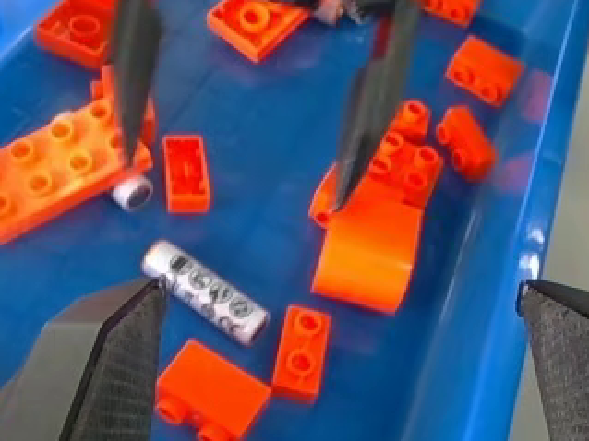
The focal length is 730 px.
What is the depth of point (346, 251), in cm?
23.7
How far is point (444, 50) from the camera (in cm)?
35.1
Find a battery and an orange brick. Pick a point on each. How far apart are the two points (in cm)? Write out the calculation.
Battery: at (192, 283), depth ≈ 23.6 cm
Orange brick: at (58, 166), depth ≈ 24.8 cm
Gap in the image plane ≈ 6.1 cm
Depth gap = 24.8 − 23.6 = 1.2 cm
Straight-line distance = √(gap in the image plane² + depth gap²) = √(6.1² + 1.2²) = 6.2 cm
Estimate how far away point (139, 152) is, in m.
0.252
